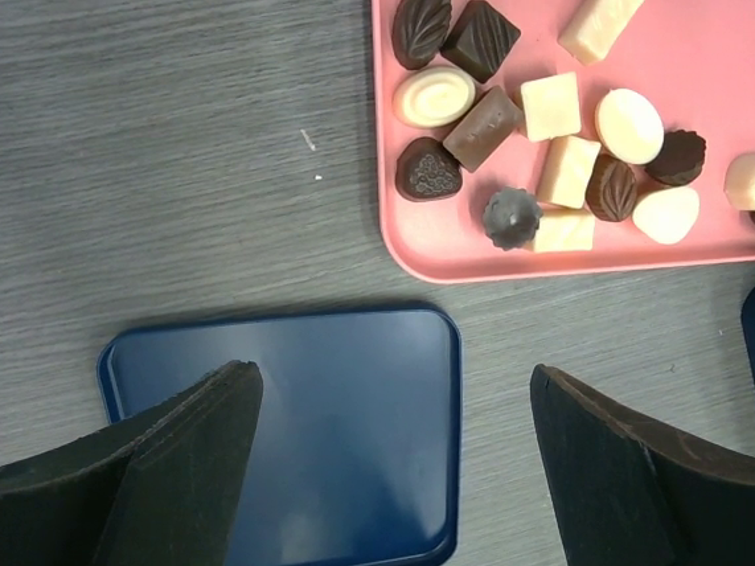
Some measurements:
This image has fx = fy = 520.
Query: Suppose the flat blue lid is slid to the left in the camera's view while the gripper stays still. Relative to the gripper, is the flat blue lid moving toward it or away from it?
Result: away from it
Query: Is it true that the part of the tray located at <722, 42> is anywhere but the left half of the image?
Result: yes
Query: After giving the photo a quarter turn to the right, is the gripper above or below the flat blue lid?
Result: below
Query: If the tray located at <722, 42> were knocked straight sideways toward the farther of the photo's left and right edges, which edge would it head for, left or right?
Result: left
